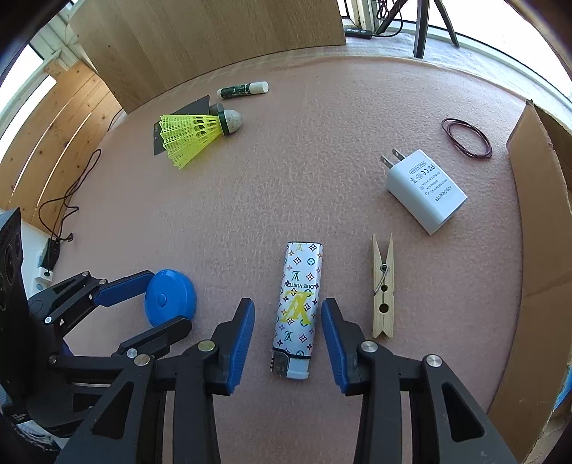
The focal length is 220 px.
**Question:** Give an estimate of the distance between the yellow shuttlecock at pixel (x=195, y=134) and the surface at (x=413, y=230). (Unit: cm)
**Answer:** 20.2 cm

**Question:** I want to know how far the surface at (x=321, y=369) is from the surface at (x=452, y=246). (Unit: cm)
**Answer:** 11.4 cm

